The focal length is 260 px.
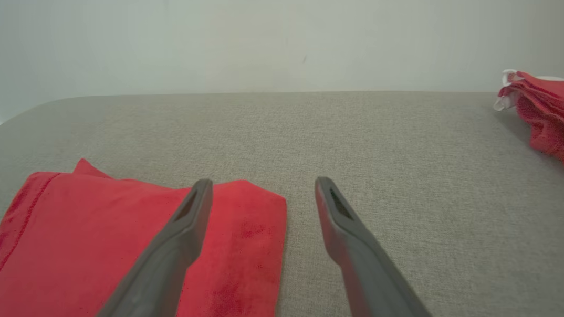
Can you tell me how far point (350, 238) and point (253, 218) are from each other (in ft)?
0.296

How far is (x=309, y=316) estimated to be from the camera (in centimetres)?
14.3

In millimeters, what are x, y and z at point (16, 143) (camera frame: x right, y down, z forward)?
(-365, -23, 334)

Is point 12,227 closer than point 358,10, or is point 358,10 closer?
point 12,227

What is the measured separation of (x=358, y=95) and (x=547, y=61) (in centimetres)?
35.5

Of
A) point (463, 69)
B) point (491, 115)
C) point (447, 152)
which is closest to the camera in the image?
point (447, 152)

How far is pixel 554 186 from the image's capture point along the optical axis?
201 millimetres

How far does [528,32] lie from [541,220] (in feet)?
1.353

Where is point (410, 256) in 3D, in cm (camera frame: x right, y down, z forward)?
(8.4, 6.4, 16.5)

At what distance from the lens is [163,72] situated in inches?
24.10

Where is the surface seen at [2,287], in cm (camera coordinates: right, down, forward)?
(-17.9, 8.2, 14.5)

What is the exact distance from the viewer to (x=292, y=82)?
1.844 feet

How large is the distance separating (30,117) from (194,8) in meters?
0.351

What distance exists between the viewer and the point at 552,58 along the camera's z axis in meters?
0.438

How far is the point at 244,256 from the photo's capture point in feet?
0.465

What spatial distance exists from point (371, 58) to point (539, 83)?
0.294 metres

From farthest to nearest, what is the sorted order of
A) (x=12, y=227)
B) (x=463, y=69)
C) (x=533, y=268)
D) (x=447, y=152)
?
1. (x=463, y=69)
2. (x=447, y=152)
3. (x=12, y=227)
4. (x=533, y=268)

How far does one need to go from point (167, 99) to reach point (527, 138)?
0.452m

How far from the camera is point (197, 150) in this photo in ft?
0.909

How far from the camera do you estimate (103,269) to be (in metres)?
0.142

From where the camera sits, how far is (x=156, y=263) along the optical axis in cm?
6.6

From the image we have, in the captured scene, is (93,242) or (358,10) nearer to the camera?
(93,242)
